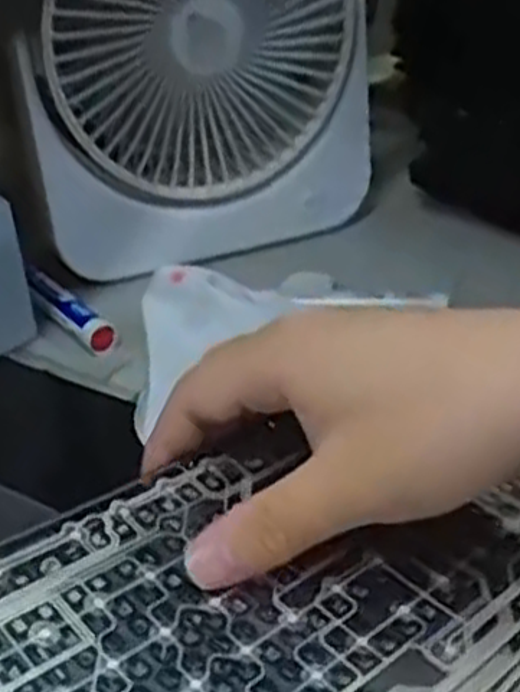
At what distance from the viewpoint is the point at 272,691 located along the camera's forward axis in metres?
0.27

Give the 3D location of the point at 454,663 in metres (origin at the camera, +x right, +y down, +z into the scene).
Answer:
(0.056, 0.091, 0.281)

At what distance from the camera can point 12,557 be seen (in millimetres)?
288

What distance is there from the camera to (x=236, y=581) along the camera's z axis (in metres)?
0.29

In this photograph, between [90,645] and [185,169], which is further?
[185,169]

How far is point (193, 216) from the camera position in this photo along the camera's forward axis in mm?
565

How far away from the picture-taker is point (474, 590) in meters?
0.30

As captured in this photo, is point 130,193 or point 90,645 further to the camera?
point 130,193

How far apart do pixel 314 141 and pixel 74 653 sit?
1.240 ft

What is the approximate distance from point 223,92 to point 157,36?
0.148 ft

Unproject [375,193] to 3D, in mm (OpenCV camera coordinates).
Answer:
(69, -91, 616)

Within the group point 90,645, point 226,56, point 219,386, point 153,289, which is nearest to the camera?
point 90,645

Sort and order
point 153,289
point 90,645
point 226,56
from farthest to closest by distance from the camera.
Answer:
1. point 226,56
2. point 153,289
3. point 90,645

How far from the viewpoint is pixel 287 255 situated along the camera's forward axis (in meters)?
0.60

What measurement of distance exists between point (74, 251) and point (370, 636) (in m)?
0.33

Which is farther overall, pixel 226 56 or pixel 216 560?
pixel 226 56

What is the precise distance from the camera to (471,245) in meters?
0.61

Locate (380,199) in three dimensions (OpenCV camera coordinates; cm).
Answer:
(7.3, -8.8, 61.8)

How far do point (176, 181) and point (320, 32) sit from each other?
0.356 feet

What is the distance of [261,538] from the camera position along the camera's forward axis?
0.956ft

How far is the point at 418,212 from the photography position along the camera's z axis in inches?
24.60

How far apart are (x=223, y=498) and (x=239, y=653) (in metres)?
0.06

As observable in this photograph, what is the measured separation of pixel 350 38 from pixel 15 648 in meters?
0.40
